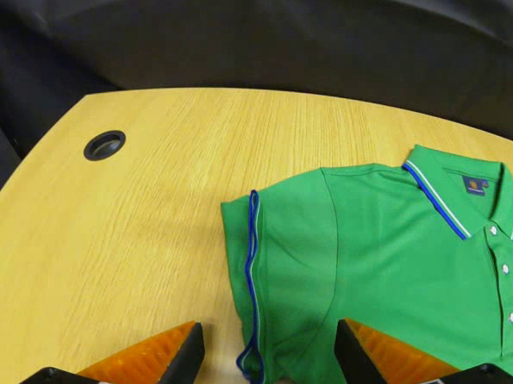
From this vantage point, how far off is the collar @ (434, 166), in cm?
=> 24.7
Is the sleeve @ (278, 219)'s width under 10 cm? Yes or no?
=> Yes.
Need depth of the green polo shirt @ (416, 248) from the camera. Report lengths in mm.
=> 200
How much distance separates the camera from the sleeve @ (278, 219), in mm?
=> 211
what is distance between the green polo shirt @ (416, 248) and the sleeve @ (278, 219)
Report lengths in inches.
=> 4.5
